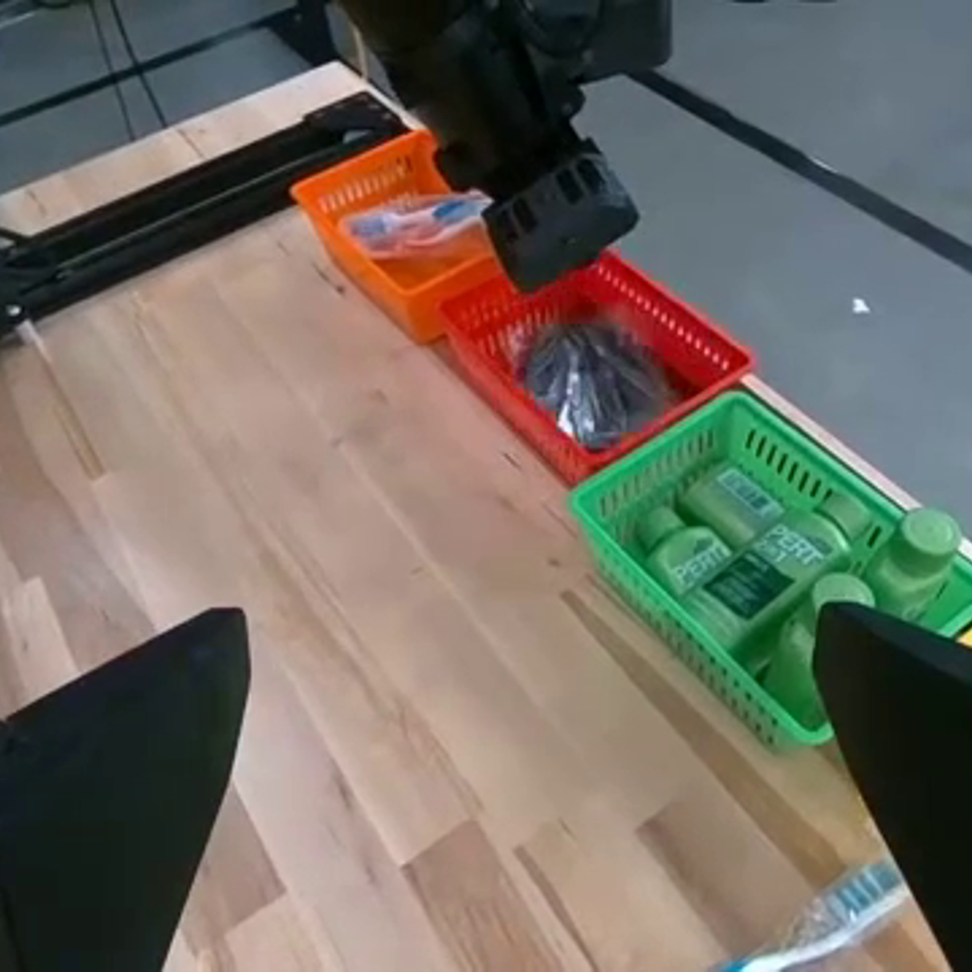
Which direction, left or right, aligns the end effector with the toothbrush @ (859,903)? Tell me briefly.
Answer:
Hmm, right.
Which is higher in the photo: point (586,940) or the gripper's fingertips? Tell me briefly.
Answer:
In the photo, the gripper's fingertips appear higher than point (586,940).
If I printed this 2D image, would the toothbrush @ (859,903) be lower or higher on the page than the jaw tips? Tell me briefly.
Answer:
The toothbrush @ (859,903) is lower in the 2D image.
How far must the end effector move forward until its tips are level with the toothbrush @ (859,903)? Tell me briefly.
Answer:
159 millimeters in the pointing direction.
